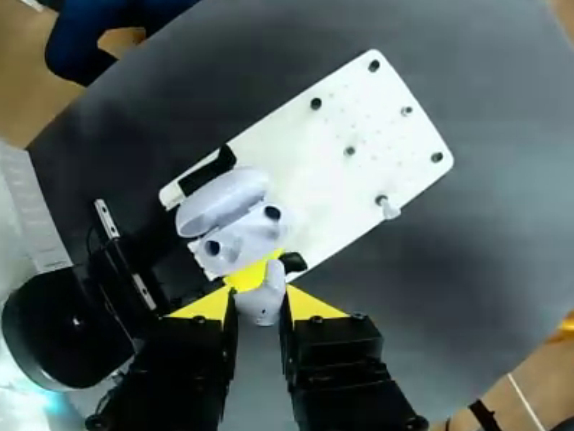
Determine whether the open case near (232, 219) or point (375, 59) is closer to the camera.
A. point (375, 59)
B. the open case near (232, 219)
B. the open case near (232, 219)
